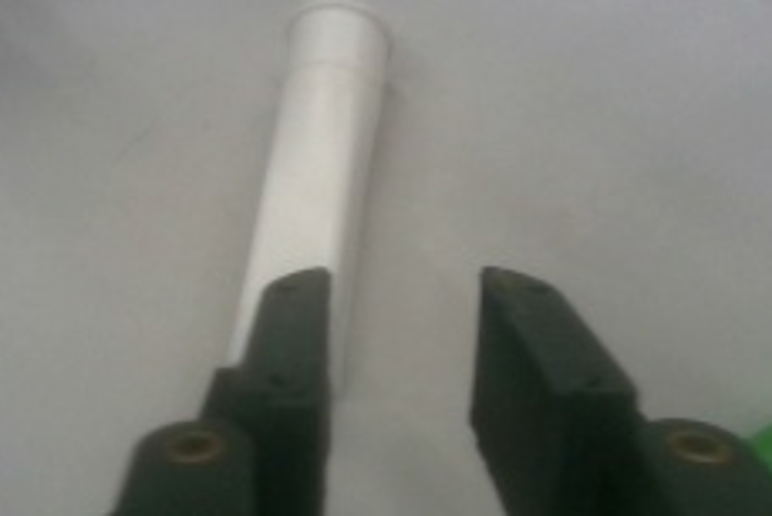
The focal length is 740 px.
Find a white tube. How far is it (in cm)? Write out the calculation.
Pixel: (311, 193)
Opposite edges: (264, 184), (360, 197)
Size in pixels = √((360 − 264)² + (197 − 184)²) = 97 px
Actual size ≈ 2.1 cm
Depth = focal length × actual size / size in pixels = 740 × 2.1 / 97 = 16.0 cm
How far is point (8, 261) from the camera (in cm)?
18.1
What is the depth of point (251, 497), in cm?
6.3
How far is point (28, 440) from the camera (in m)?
0.16
